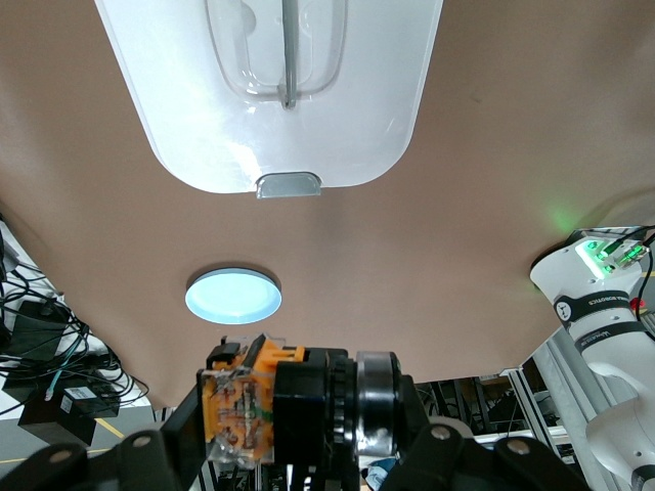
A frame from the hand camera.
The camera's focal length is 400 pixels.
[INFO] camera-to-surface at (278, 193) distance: 15.7 inches
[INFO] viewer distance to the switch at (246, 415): 5.1 inches
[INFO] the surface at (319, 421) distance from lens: 5.0 inches
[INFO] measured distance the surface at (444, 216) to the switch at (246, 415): 24.7 inches
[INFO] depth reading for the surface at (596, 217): 29.9 inches
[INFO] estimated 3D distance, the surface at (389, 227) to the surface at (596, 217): 16.3 inches
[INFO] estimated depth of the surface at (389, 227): 27.7 inches
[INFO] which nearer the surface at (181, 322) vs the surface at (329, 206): the surface at (329, 206)
